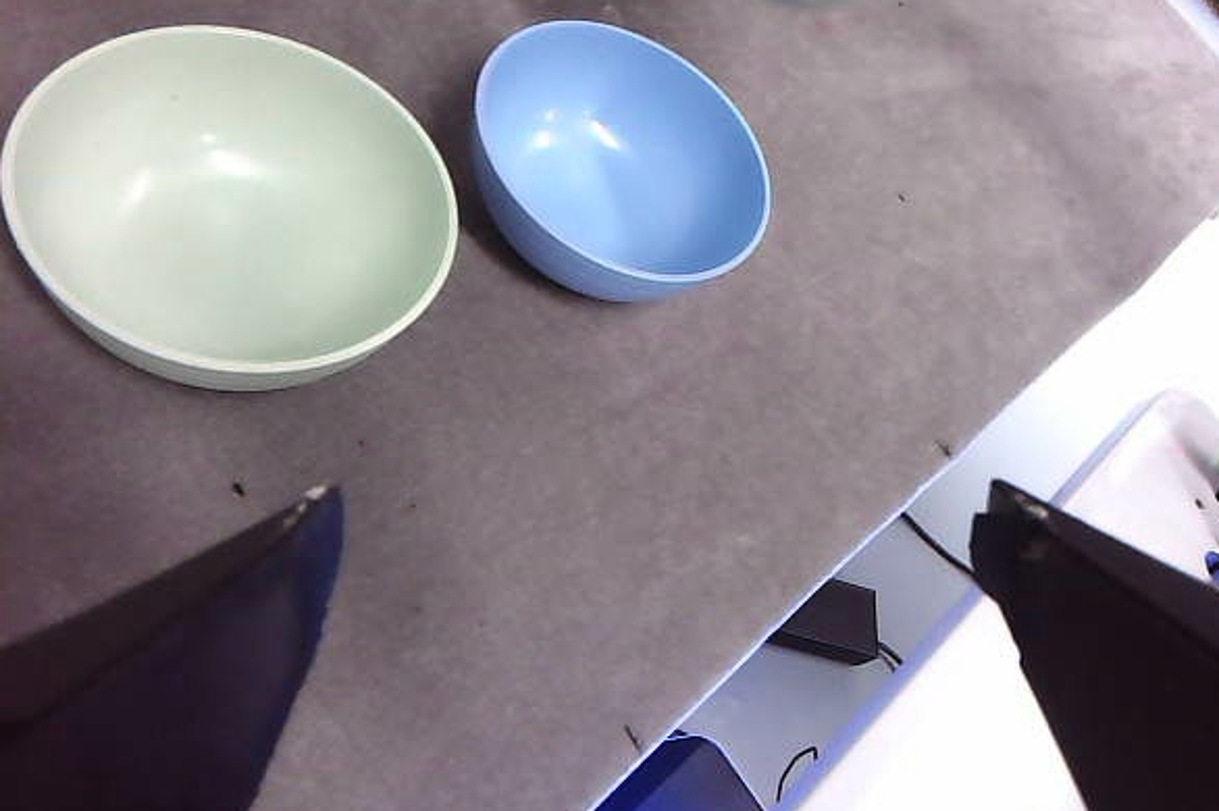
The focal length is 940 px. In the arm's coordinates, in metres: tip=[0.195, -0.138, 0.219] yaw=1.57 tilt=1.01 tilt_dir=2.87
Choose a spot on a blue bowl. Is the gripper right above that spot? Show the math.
Blue bowl: pixel (620, 154)
Spot straight below the gripper: (393, 772)
Gap right in the image ~ 0.062 m
Gap up in the image ~ 0.276 m
Image right, in the arm's axes = (cos(yaw), sin(yaw)) = (cos(1.57), sin(1.57)) = (0.001, 1.000)
Image up, in the arm's axes = (-sin(yaw), cos(yaw)) = (-1.000, 0.001)
Move = gap right * image right + gap up * image up = 0.062 * (0.001, 1.000) + 0.276 * (-1.000, 0.001) = (-0.276, 0.062) m
Goal = tip + move = (0.195, -0.138) + (-0.276, 0.062) = (-0.081, -0.076) m
Length of the move = sqrt((-0.276)**2 + 0.062**2) = 0.283 m
Lined up (within 0.02 m)? 0.283 >= 0.02, so no
